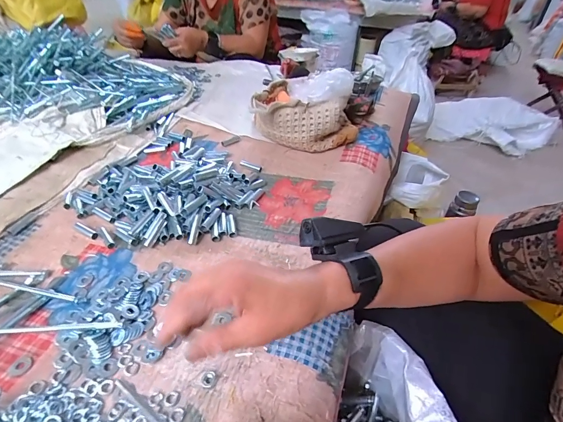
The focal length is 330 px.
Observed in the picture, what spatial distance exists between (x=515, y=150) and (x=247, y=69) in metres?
1.538

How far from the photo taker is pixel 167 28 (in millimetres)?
985

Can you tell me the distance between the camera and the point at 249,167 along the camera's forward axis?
60.1cm

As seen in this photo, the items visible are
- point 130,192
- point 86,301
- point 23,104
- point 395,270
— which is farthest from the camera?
point 23,104

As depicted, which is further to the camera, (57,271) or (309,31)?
(309,31)

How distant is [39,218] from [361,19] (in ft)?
7.748

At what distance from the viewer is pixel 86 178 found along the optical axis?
1.887 ft

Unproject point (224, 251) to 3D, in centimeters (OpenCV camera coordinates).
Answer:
(-7.9, 5.7, 44.9)

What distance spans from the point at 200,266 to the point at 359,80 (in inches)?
30.49

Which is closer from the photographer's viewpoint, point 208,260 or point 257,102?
point 208,260

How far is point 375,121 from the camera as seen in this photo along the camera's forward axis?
2.487 feet

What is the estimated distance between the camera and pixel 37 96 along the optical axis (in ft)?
2.472

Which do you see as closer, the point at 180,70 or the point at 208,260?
the point at 208,260

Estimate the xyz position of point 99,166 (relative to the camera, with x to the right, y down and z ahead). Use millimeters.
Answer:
(-335, -82, 598)

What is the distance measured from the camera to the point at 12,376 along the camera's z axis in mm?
317

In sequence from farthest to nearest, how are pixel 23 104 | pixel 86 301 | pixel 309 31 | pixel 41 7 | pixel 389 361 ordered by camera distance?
pixel 309 31, pixel 41 7, pixel 23 104, pixel 389 361, pixel 86 301

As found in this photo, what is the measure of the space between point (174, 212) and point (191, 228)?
39 mm

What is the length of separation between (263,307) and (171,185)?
12.20 inches

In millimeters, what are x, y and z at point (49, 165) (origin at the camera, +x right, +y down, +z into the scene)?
(-435, -85, 611)

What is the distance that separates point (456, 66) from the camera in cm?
238.6

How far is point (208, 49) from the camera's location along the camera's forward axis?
3.495 ft

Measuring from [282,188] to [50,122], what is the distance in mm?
555

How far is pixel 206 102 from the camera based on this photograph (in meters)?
0.840
